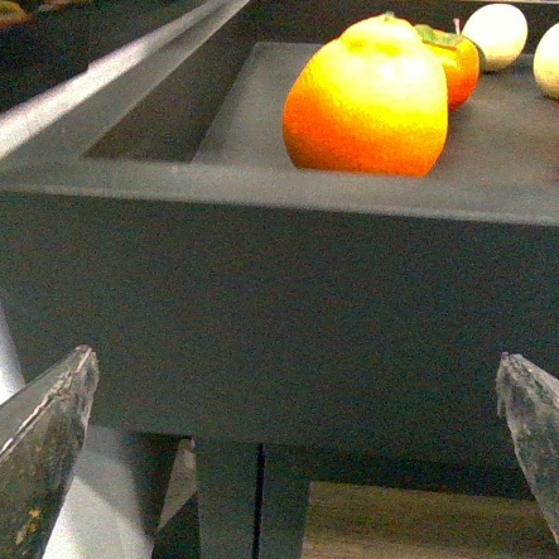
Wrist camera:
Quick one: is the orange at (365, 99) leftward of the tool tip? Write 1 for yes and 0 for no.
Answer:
0
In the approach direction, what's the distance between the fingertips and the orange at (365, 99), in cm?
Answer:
16.7 cm
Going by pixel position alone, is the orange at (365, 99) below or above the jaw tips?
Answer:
above
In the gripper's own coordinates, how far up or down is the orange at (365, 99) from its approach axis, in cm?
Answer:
1.7 cm up
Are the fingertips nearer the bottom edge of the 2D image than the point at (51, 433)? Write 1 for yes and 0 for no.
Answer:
0
